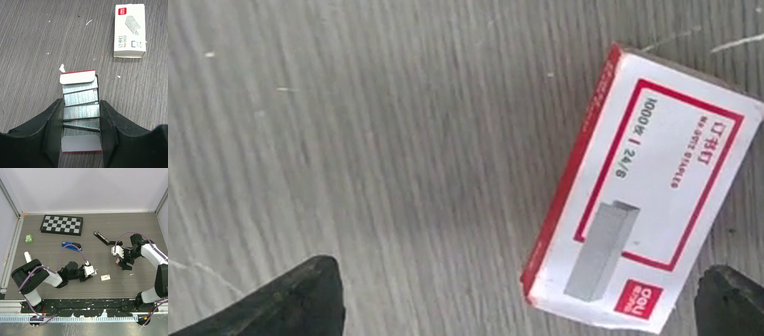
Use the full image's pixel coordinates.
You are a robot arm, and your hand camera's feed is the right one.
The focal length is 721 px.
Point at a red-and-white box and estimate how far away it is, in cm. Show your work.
Location: (645, 188)
Edge pixels: (591, 325), (694, 72)
Apparent span = √((694 − 591)² + (325 − 72)²) = 273 px
Physical span ≈ 6.8 cm
Distance from the camera = focal length × physical span ÷ apparent span = 721 × 6.8 ÷ 273 = 18.0 cm
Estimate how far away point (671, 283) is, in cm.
18.2
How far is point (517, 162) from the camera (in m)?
0.188
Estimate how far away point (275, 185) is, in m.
0.190
